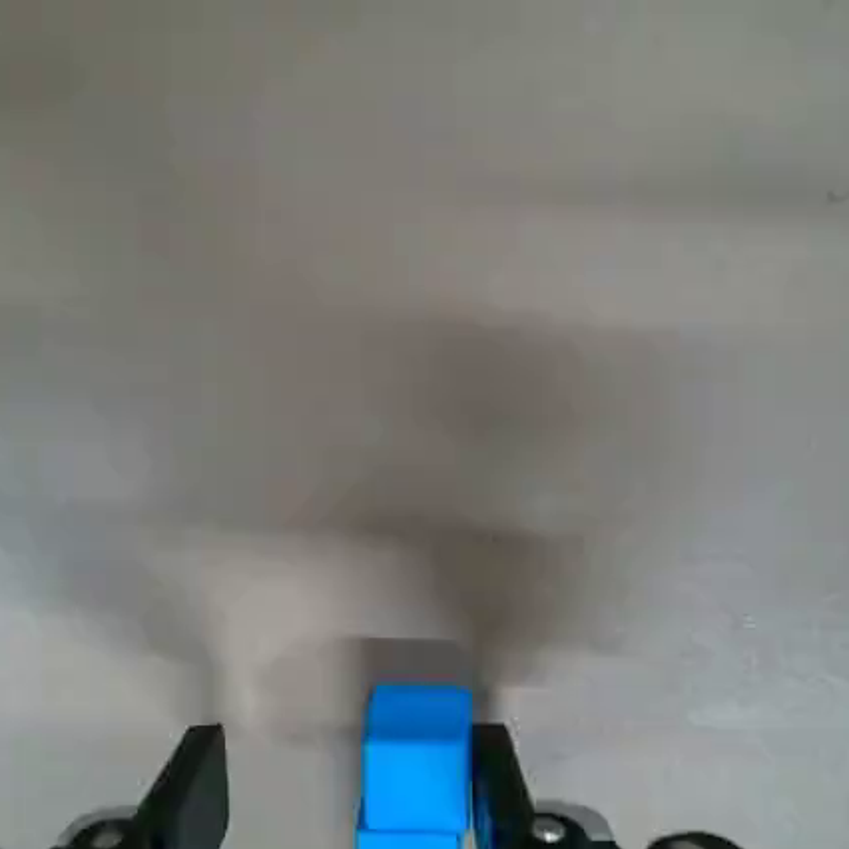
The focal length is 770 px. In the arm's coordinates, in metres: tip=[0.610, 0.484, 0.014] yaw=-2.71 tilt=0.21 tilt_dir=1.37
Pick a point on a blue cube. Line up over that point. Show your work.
Blue cube: pixel (417, 768)
Spot straight below the gripper: (357, 736)
Error right in the picture ≈ 0.014 m
Error up in the picture ≈ 0.010 m (measured parallel to the ground, though from here the point appears below the landing spot)
Picture right, in the arm's axes = (cos(yaw), sin(yaw)) = (cos(-2.71), sin(-2.71)) = (-0.908, -0.418)
Picture up, in the arm's axes = (-sin(yaw), cos(yaw)) = (0.418, -0.908)
Move = error right × picture right + error up × picture up = 0.014 × (-0.908, -0.418) + 0.010 × (0.418, -0.908) = (-0.009, -0.015) m
Goal = tip + move = (0.610, 0.484) + (-0.009, -0.015) = (0.601, 0.469) m
Length of the move = √((-0.009)² + (-0.015)²) = 0.017 m
Already lined up (within 0.02 m)? 0.017 < 0.02, so yes
